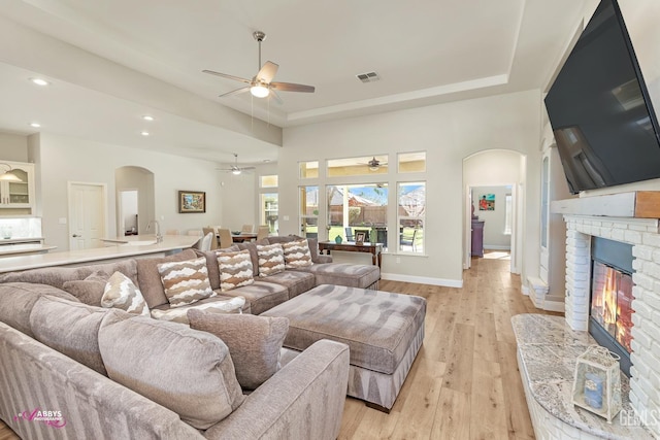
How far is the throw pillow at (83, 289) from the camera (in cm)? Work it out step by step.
Edge pixels: (62, 285), (105, 285)
Physical span ≈ 28.3 cm
Span in the image = 105 - 62 = 43 px
Focal length ≈ 300 px
Depth = focal length × physical span / span in the image = 300 × 28.3 / 43 = 197.4 cm
